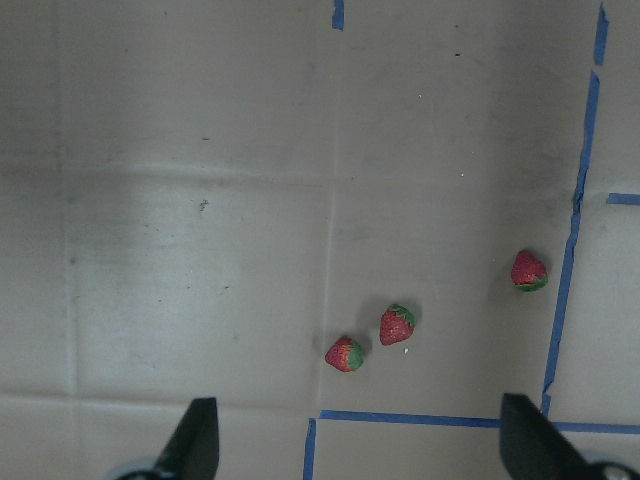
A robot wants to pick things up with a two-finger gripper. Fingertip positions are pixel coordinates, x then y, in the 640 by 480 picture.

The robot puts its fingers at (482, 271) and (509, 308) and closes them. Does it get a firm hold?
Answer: No

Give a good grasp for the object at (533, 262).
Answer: [[508, 295], [539, 247]]

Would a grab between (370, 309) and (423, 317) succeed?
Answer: Yes

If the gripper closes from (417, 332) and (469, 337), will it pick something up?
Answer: No

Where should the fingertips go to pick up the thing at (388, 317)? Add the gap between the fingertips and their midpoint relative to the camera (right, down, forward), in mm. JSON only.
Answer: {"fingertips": [[366, 334], [422, 309]], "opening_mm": 59, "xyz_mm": [70, 80, 454]}

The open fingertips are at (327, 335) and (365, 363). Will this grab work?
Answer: Yes

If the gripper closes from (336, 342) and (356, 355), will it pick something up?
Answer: No

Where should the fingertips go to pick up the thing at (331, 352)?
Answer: [[343, 326], [345, 372]]

